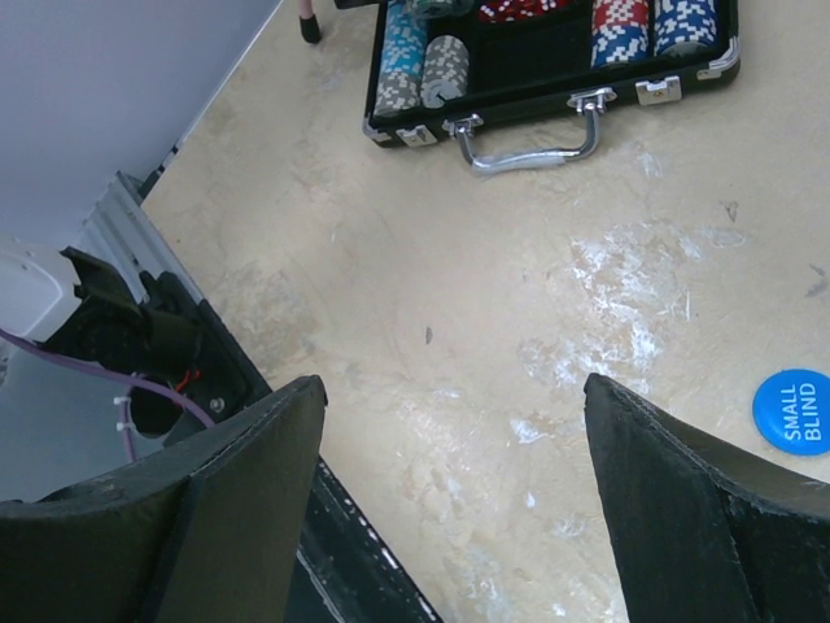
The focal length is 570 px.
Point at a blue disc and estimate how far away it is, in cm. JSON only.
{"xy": [802, 403], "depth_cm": 32.6}
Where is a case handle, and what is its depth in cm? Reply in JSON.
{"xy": [588, 103], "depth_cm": 40.3}
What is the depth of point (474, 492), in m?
0.410
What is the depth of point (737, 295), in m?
0.359
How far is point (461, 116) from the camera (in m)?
0.447
